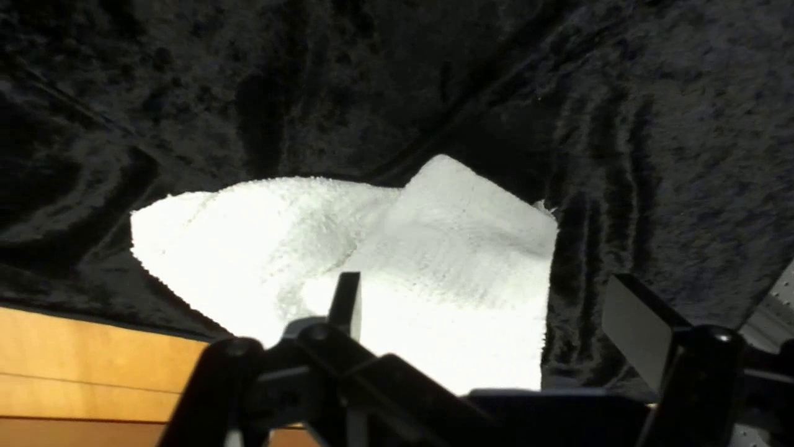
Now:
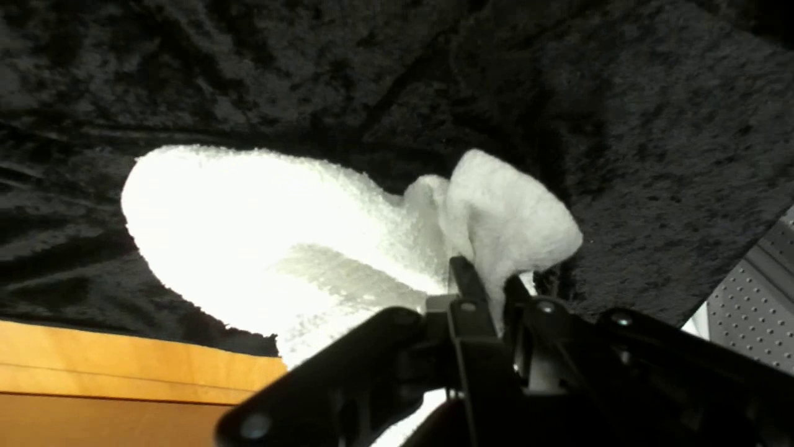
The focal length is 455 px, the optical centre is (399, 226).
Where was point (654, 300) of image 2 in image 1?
[724, 287]
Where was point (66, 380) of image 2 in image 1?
[74, 396]
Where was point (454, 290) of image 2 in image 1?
moved
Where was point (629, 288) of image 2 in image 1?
[703, 273]
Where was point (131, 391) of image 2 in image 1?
[150, 410]
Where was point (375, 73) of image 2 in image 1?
[511, 27]
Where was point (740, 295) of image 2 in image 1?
hidden
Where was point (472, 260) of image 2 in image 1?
moved
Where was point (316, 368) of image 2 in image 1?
on the gripper
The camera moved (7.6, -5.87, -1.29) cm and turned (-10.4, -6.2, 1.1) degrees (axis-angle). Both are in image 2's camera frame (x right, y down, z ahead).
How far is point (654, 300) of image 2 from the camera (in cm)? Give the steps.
In image 1: (724, 287)
Lens distortion: small
Corrected for the turn = (724, 287) rotated by (10.4, 6.2, -1.1) degrees = (803, 198)
Parallax in x = 803 − 654 = 149 px
Pixels from centre = 803 − 399 = 404 px
Depth = (focal length × move right − pixels from centre × move ahead) / parallax = (455 × 7.6 − 404 × (-1.29)) / 149 = (3458 − (-521.16)) / 149 = 3979.16 / 149 = 26.7 cm
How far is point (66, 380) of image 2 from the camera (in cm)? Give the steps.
In image 1: (74, 396)
Lens distortion: small
Corrected for the turn = (74, 396) rotated by (10.4, 6.2, -1.1) degrees = (158, 304)
Parallax in x = 158 − 66 = 92 px
Pixels from centre = 158 − 399 = -241 px
Depth = (focal length × move right − pixels from centre × move ahead) / parallax = (455 × 7.6 − (-241) × (-1.29)) / 92 = (3458 − 310.89) / 92 = 3147.11 / 92 = 34.2 cm
